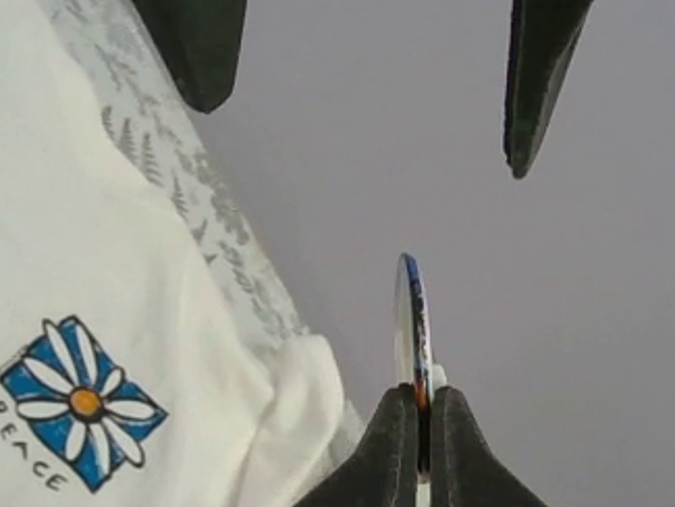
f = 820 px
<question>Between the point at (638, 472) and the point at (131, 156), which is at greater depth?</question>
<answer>the point at (638, 472)</answer>
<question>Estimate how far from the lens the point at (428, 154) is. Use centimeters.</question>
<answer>about 65.8 centimeters</answer>
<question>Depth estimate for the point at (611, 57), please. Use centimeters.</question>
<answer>about 60.5 centimeters</answer>
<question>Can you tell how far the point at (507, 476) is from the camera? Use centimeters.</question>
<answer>about 9.8 centimeters</answer>
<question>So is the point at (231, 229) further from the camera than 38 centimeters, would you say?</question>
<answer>yep</answer>
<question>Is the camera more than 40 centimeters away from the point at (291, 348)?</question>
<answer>yep</answer>
